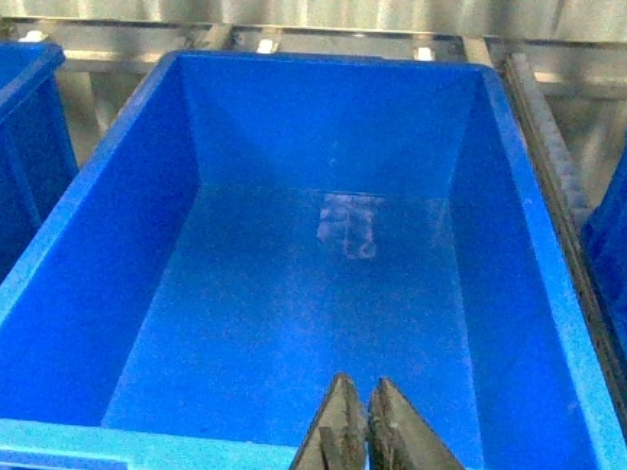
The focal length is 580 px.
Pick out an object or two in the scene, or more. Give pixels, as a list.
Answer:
- empty big blue bin [278,462]

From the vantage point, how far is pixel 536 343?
37.9cm

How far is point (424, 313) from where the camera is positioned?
0.576 meters

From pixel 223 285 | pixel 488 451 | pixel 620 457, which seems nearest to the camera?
pixel 620 457

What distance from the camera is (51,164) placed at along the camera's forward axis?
24.27 inches

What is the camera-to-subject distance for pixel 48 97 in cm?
61.5

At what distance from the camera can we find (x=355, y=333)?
0.551m

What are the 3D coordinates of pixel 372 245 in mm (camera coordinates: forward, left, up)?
(667, -68, -12)

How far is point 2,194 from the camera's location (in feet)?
1.747

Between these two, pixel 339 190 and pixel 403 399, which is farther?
pixel 339 190

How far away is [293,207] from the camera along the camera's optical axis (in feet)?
2.403

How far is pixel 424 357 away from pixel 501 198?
159 mm

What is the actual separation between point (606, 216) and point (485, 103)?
0.166 metres

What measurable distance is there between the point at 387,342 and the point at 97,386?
25.9cm

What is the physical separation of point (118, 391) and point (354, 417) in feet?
1.474

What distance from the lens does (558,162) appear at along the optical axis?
0.688m

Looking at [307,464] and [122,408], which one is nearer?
[307,464]

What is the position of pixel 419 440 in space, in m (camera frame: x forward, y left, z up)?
(0.079, -0.015, -0.029)
